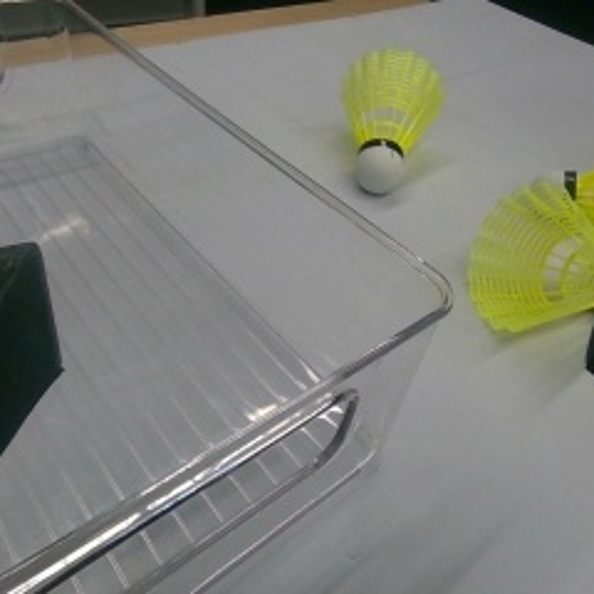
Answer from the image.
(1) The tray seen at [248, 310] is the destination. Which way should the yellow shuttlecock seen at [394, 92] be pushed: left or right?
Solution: Left.
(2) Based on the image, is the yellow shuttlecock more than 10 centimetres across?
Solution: No.
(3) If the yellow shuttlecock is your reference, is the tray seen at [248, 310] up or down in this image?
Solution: Down.
